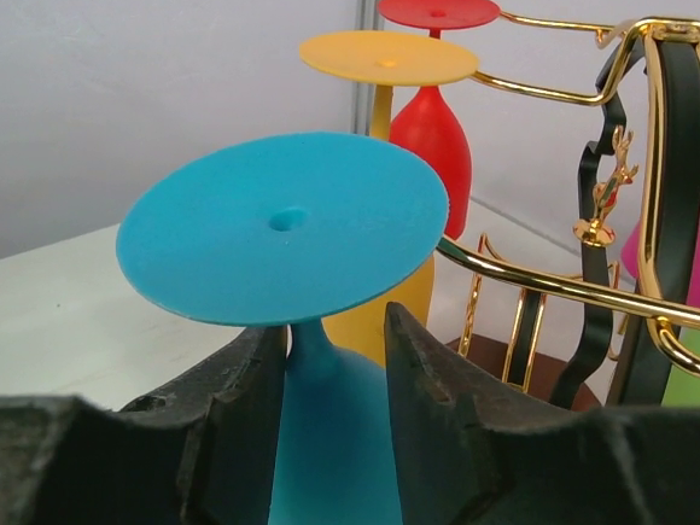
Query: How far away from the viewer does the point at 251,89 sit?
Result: 66.8 cm
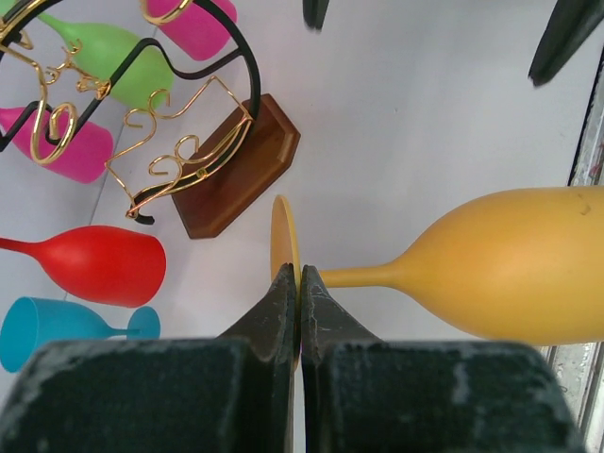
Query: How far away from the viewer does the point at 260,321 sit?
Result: 8.8 cm
